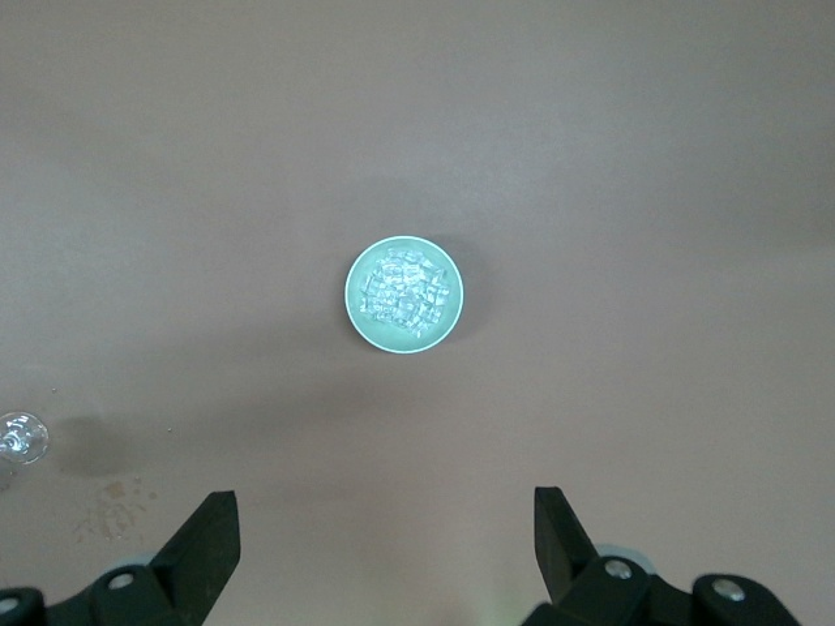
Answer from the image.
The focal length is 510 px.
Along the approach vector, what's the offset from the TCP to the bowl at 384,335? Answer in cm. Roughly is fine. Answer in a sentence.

Only counting the approach direction, the bowl at 384,335 is forward of the fingertip plane by 44 centimetres.

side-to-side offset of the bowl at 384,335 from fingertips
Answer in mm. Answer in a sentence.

The left/right gap between the gripper fingers and the bowl at 384,335 measures 28 millimetres to the left.

